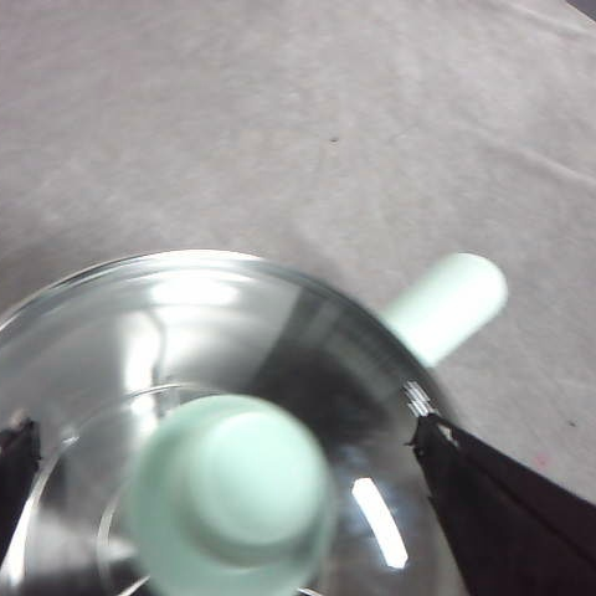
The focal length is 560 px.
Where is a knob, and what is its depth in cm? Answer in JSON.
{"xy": [234, 494], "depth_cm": 11.0}
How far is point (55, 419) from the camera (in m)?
0.164
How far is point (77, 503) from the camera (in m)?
0.162
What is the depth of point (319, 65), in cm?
46.4
